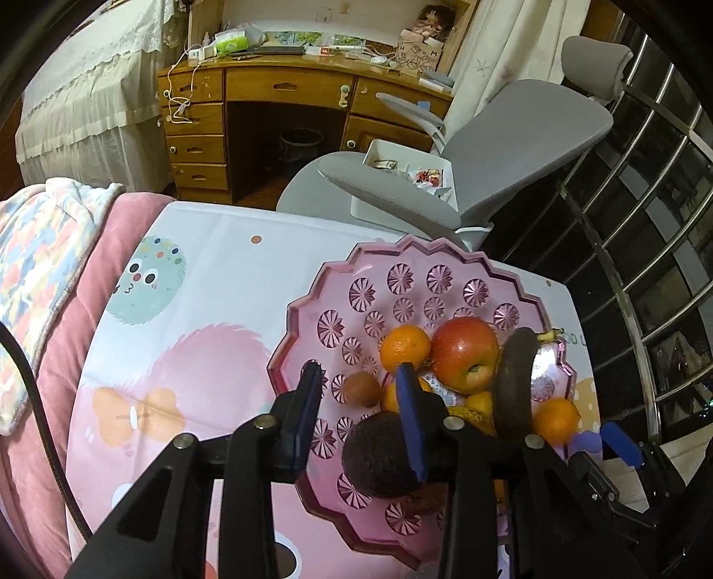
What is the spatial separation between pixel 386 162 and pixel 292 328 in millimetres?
736

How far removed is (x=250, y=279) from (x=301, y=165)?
4.131ft

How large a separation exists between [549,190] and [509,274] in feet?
1.962

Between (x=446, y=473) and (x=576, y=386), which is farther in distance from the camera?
(x=576, y=386)

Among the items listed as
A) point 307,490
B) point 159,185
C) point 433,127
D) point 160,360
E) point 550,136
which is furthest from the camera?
point 159,185

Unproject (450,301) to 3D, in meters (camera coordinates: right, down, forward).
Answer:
(0.096, -0.001, 0.267)

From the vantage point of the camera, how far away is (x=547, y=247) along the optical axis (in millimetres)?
604

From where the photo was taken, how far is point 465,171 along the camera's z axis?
56.3 centimetres

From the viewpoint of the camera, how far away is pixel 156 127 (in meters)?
0.820

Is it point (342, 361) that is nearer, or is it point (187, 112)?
point (342, 361)

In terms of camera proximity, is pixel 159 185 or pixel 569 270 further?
pixel 159 185

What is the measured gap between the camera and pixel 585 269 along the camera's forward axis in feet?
1.521

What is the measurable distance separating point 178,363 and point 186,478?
0.195 metres

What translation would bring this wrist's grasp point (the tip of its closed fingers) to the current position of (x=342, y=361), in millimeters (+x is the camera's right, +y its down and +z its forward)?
(-10, 13, 85)

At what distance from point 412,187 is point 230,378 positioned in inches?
14.00

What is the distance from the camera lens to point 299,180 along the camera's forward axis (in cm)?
68.3

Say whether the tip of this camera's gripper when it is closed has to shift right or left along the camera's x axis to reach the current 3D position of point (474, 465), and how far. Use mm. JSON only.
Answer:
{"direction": "right", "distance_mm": 32}

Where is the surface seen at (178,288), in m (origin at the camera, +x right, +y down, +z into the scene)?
(-0.186, -0.015, 0.245)

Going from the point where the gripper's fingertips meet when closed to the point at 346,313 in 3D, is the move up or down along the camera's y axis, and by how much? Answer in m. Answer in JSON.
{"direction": "up", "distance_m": 0.026}

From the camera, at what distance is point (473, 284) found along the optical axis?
0.861ft

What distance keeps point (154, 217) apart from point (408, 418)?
0.619 m

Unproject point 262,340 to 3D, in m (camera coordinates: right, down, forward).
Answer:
(-0.084, 0.035, 0.239)

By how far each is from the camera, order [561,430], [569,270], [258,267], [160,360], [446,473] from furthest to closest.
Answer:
[569,270], [258,267], [160,360], [561,430], [446,473]

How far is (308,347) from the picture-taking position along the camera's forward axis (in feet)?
0.617

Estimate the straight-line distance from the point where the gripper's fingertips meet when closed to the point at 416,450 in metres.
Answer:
0.061

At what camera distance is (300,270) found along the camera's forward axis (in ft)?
0.945

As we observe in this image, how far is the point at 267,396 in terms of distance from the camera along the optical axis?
21.4 centimetres
